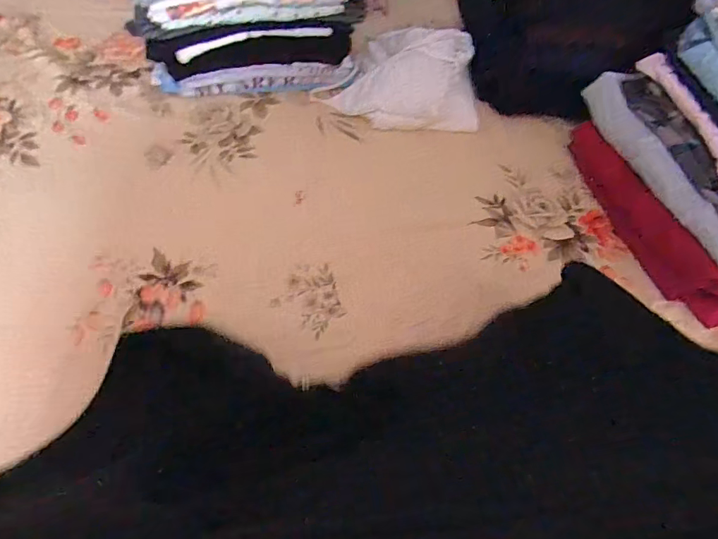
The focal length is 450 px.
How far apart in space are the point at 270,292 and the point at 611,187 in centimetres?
51.3

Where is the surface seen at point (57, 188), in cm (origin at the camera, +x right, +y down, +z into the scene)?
(-41.2, -11.0, 62.0)

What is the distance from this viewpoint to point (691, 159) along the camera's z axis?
55.4cm

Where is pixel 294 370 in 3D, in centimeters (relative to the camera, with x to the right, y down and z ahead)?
(-7.1, 11.0, 49.6)

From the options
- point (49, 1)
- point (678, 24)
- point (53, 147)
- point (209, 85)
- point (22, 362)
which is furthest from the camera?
point (49, 1)

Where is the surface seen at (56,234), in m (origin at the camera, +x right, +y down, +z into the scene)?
(-0.379, -0.044, 0.567)

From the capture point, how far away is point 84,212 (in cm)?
59.6

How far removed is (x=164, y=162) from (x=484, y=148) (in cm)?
48.8

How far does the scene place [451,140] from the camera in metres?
0.72

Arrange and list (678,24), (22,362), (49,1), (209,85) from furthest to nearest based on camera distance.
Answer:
(49,1)
(209,85)
(678,24)
(22,362)

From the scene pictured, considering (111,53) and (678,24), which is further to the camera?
(111,53)

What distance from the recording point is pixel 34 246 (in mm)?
554

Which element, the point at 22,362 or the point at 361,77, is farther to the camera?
the point at 361,77

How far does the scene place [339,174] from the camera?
0.68m

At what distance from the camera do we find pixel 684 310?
1.937ft

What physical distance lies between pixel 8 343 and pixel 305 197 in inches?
15.12

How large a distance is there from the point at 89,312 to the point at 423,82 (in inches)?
22.63

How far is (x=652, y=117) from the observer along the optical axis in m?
0.60

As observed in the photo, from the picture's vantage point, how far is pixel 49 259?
0.54m

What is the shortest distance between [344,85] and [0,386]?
0.63 m

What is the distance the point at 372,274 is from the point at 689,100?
1.461ft

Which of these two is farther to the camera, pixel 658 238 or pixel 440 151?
pixel 440 151

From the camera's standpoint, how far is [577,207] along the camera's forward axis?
2.216 ft
